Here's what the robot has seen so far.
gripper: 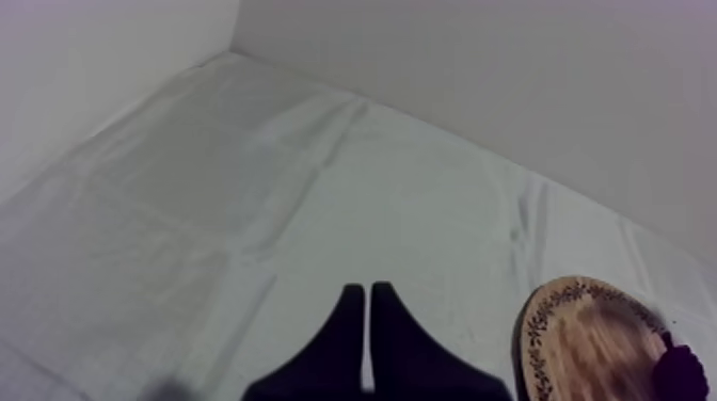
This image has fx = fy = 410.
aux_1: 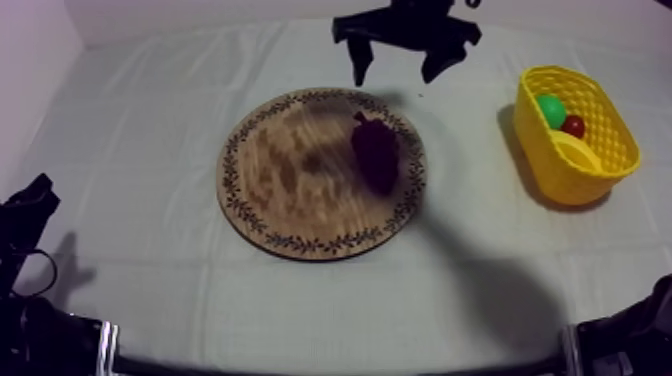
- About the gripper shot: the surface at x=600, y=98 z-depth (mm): 509
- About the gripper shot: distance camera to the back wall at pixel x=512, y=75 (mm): 538
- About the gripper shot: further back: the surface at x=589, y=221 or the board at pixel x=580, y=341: surface at x=589, y=221
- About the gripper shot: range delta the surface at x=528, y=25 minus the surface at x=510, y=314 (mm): 124
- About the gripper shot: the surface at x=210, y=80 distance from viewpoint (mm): 563
